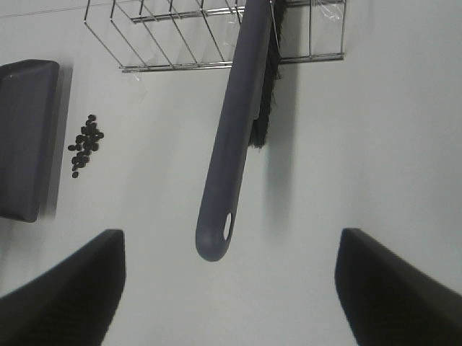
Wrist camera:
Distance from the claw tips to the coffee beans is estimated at 425 millimeters.
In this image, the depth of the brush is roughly 308 millimeters.
